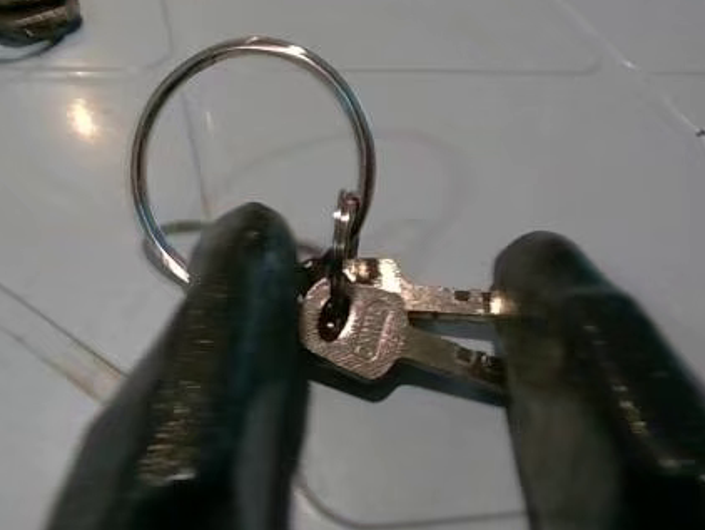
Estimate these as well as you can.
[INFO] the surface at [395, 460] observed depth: 9.1 cm.
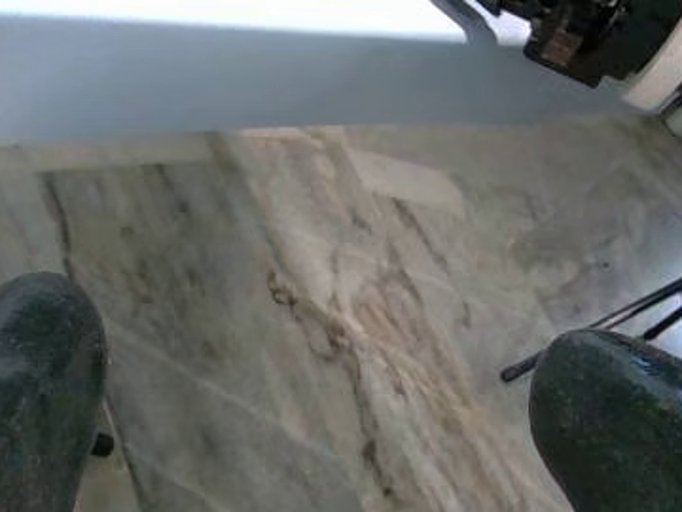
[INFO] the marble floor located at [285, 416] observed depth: 103.3 cm.
